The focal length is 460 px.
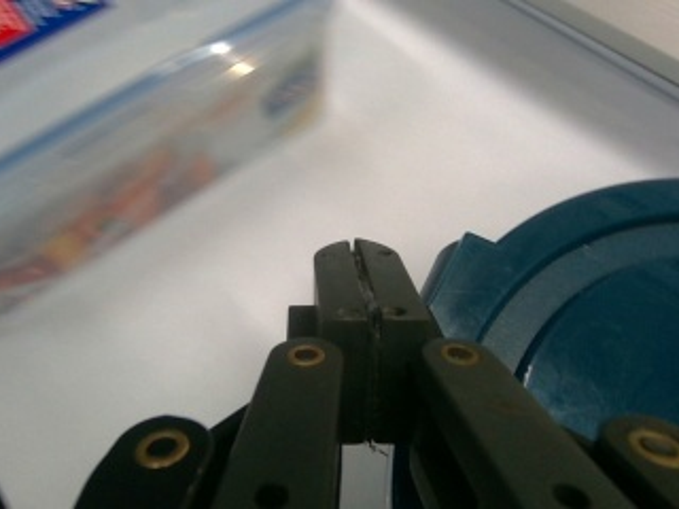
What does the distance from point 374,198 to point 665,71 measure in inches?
5.66

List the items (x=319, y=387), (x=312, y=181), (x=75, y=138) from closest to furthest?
1. (x=319, y=387)
2. (x=75, y=138)
3. (x=312, y=181)

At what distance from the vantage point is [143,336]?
172mm

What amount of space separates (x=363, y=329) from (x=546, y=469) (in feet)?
0.118

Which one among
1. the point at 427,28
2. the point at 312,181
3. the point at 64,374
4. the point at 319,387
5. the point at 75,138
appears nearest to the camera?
the point at 319,387

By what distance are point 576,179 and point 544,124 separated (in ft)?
0.101

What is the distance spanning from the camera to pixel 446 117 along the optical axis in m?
0.216

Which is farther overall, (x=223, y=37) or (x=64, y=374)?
(x=64, y=374)

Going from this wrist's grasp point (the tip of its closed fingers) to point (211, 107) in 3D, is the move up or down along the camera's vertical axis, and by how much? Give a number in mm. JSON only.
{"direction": "up", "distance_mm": 60}

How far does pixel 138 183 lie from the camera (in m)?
0.163

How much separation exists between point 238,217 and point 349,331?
0.126m

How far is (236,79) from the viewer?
6.08 inches

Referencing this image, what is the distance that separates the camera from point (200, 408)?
16.1 cm

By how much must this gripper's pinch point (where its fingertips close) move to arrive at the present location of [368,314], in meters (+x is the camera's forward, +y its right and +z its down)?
(-0.030, 0.003, 0.002)

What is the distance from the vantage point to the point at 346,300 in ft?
0.284

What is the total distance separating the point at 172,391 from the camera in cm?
16.4

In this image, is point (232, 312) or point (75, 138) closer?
point (75, 138)

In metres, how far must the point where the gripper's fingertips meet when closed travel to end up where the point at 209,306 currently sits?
0.084

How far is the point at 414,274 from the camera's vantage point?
182 mm

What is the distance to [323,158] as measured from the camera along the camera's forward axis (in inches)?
8.15

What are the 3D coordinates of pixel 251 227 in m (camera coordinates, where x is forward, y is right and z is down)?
(0.192, -0.037, -0.011)

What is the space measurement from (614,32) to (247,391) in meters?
0.227

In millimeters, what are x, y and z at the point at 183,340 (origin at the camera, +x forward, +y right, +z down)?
(171, -59, 33)

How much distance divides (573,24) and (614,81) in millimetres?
34

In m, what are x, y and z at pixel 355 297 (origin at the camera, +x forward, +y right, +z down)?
(0.087, 0.003, 0.008)

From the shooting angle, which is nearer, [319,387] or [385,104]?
[319,387]

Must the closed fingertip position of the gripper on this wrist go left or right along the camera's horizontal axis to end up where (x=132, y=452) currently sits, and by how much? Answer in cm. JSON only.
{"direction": "left", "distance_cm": 2.7}
